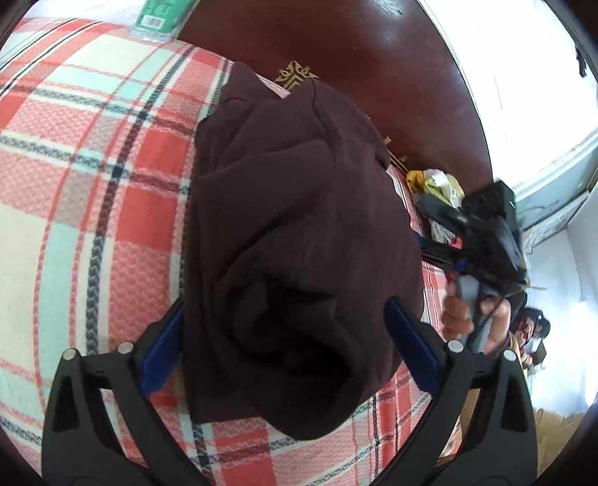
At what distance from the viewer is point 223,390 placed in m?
0.099

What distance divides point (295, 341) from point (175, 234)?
84mm

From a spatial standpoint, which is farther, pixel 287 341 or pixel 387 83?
pixel 387 83

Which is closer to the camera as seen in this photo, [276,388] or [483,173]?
[276,388]

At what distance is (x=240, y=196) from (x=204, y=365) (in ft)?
0.283

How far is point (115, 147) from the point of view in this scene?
10.1 centimetres

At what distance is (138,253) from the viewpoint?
9.6cm

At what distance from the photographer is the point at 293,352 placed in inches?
4.03

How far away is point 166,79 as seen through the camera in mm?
142

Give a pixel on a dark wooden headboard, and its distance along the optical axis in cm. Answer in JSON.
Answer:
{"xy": [336, 45], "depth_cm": 20.8}

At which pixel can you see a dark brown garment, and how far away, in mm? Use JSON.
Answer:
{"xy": [299, 224], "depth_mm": 103}

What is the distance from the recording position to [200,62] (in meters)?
0.178

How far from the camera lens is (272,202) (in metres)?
0.104

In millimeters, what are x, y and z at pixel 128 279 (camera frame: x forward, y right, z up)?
(89, -79, -19)

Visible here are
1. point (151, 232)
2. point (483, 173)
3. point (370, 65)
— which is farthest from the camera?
point (483, 173)

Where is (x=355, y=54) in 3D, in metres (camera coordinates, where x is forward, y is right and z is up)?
(0.220, 0.081, 0.242)

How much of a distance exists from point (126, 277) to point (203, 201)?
0.181ft

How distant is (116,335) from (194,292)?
0.047m

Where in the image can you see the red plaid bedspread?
(93, 168)

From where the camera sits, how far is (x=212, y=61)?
194mm
